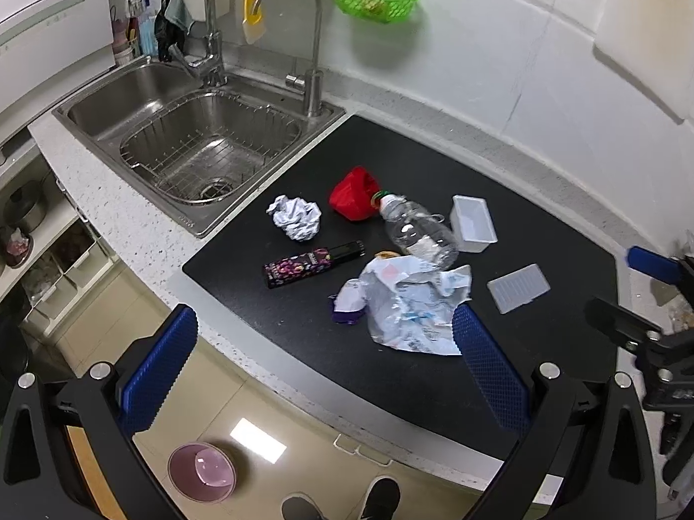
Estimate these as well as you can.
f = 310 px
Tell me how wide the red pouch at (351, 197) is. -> 61 mm or so.
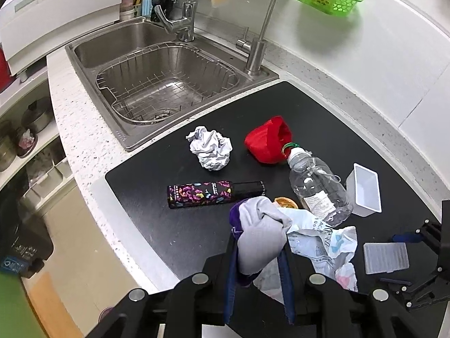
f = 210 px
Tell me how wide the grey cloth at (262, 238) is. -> 23 mm or so.
